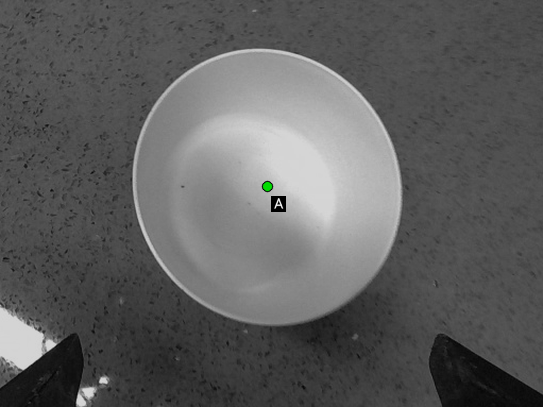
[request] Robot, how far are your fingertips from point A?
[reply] Approximately 142mm
